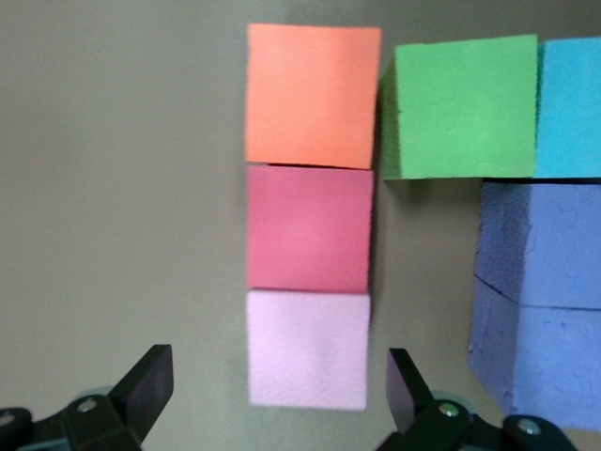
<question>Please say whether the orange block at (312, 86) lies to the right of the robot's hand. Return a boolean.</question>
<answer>true</answer>
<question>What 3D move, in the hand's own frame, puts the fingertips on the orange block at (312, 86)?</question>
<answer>14 millimetres to the right / 127 millimetres up / 13 millimetres forward</answer>
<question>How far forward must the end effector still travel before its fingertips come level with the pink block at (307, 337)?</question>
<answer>18 millimetres</answer>
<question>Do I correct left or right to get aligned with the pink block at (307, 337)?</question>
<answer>right</answer>
